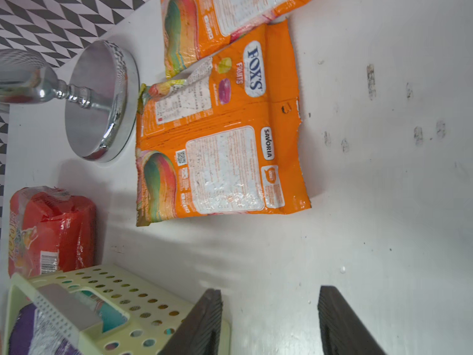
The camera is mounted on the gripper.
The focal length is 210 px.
- Which way must you shift to be aligned with the pale green basket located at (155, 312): left or right?
= left
- Camera frame question: should the TCP go up or down to point at the pale green basket?
= down
- How far ahead along the tool axis is the pale green basket from the TCP in cm? No need to be exact. Just the number.
= 4
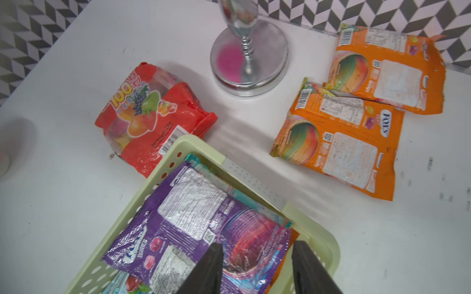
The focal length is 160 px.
- Which way must you shift to be aligned with the red fruit-printed bag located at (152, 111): left or right?
= left
- Camera frame question: should the TCP go up or down to point at the red fruit-printed bag?
= up
- How far ahead along the tool axis is the pale green basket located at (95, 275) from the TCP in cm? No need to be exact. Just the number.
= 5
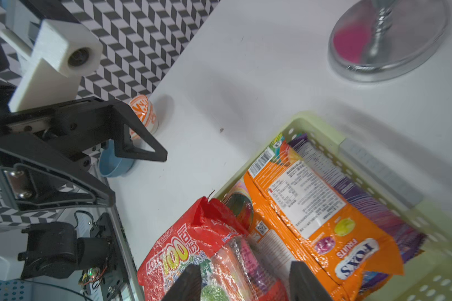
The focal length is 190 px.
- Which way must you shift to be aligned with the pale green basket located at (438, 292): left or right?
= right
- Camera frame question: should the TCP go up or down to point at the pale green basket?
= down
- How far ahead along the tool axis is the pale green basket from the TCP in cm? No need to be exact. Just the number.
= 4
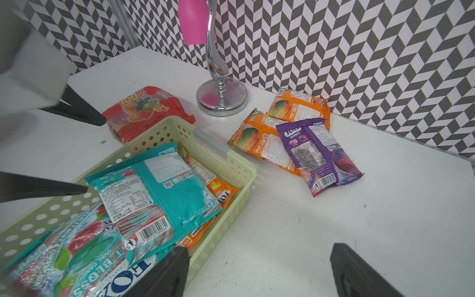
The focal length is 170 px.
- Which way must you shift to be aligned with the pale yellow-green basket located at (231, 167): left or right?
= left
- How far ahead along the tool axis is the red bag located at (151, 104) from the TCP in cm? No need to be exact. Just the number.
= 34
